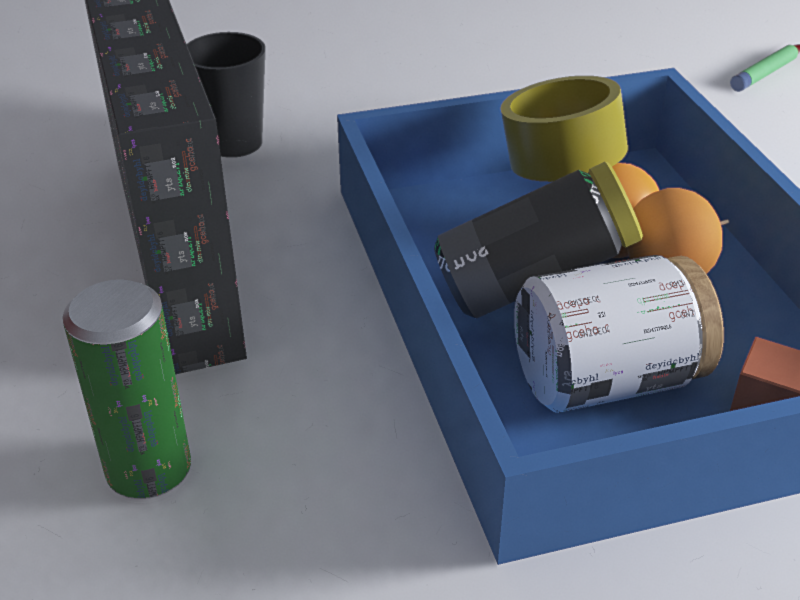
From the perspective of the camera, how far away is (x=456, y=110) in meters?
0.87

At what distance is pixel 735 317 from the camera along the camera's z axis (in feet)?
2.51

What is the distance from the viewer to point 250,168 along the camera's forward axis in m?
0.93

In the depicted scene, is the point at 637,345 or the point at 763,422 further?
the point at 637,345

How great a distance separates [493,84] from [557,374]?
0.48 metres

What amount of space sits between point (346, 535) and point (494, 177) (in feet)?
1.31

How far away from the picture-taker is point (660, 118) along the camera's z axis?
3.046 feet

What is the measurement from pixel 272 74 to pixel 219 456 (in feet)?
1.70

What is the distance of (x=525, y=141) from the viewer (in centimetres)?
78.5

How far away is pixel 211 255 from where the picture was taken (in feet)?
2.21

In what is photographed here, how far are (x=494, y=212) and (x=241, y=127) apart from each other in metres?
0.30

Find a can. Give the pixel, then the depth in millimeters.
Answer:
[129, 386], 577 millimeters

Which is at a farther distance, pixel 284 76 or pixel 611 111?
pixel 284 76

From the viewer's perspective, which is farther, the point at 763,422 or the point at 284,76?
the point at 284,76

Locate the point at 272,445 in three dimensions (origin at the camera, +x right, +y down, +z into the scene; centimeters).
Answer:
(-8.2, 9.3, 67.3)

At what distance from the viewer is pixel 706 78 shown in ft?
3.47

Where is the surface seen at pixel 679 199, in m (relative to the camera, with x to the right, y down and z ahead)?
(0.192, -0.069, 0.723)

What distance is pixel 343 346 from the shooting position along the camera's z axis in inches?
29.39

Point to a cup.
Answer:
[233, 87]
